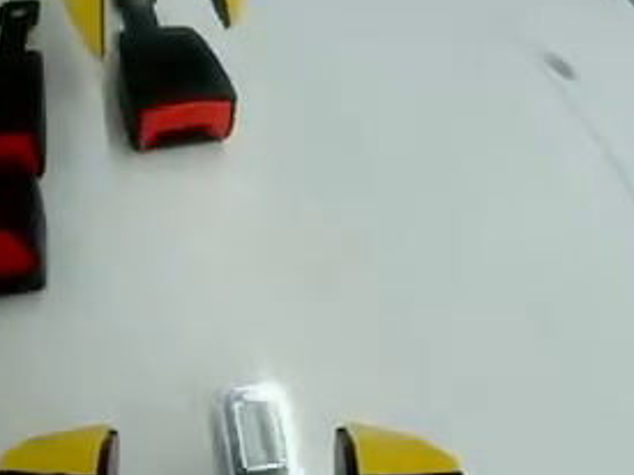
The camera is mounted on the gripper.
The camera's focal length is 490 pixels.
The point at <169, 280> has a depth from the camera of 196 millimeters.
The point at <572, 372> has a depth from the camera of 250 millimeters.
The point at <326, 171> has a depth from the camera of 262 millimeters.
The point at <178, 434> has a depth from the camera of 164 millimeters.
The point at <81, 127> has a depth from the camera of 223 millimeters.
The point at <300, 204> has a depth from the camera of 244 millimeters.
